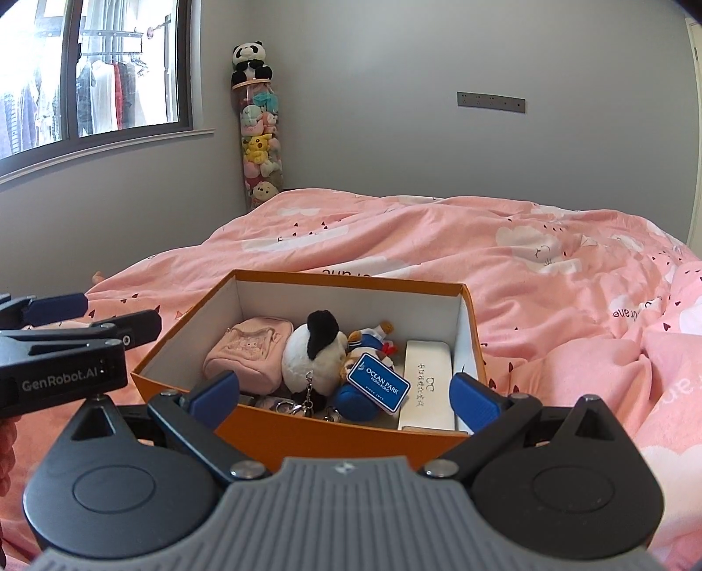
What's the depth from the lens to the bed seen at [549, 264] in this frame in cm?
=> 58.5 cm
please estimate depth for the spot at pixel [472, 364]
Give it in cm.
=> 27.7 cm
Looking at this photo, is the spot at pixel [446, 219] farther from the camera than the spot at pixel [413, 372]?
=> Yes
